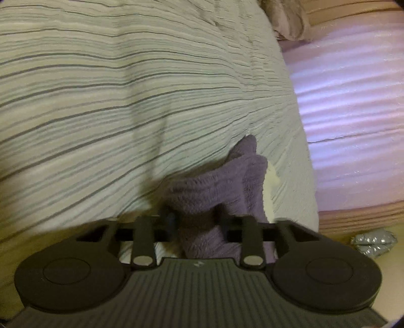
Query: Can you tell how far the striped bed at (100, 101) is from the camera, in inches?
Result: About 4.0 in from the camera.
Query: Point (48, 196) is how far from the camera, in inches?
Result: Approximately 2.8 in.
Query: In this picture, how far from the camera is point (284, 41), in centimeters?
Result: Point (284, 41) sits about 113.0 cm away.
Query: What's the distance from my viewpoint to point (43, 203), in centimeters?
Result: Around 6.8 cm.
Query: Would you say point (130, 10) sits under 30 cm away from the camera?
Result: Yes.
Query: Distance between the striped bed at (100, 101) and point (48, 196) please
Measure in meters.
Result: Looks like 0.064 m.
